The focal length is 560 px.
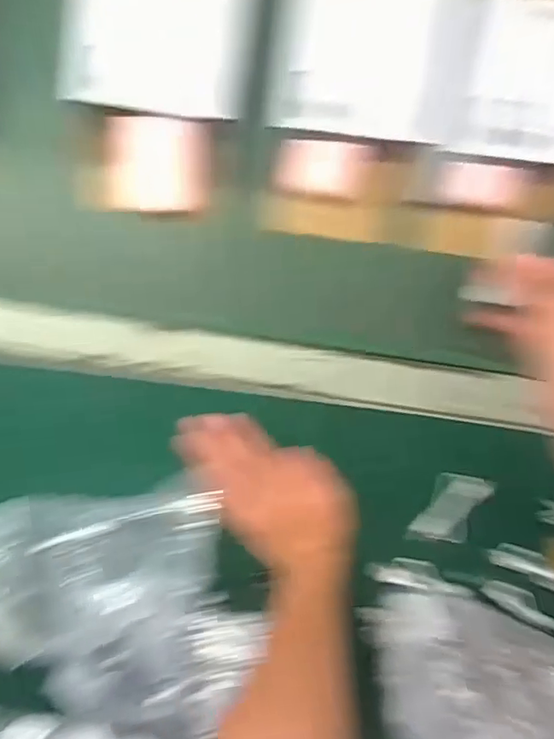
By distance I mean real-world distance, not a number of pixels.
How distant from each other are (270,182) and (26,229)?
9.74 inches

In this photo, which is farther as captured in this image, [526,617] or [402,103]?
[526,617]

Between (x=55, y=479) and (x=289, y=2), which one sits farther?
(x=55, y=479)

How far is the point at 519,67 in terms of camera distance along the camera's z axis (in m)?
0.430

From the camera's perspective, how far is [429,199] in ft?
1.516

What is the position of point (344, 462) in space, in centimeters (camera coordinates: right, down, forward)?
(8.9, 12.8, 73.9)

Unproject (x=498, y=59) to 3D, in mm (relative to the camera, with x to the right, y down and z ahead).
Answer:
(153, -211, 431)

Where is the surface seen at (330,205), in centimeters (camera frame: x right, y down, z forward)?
(4.3, -12.9, 47.9)

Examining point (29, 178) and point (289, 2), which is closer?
point (289, 2)

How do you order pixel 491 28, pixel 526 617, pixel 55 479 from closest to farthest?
pixel 491 28 < pixel 526 617 < pixel 55 479

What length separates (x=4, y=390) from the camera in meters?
0.721

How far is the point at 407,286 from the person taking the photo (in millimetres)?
455

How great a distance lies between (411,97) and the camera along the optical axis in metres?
0.432

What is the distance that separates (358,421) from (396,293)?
0.992ft

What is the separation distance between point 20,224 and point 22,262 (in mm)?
36

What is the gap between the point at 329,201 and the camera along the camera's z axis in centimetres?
47.8

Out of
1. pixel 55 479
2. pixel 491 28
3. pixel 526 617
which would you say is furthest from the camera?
pixel 55 479

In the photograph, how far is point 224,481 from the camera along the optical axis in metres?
0.486

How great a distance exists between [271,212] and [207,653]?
40.2 centimetres

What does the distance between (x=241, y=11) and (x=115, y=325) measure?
262mm

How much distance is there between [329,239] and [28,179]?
28.7cm

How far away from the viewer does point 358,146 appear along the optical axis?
1.497 ft

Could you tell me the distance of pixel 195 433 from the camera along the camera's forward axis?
49.2cm
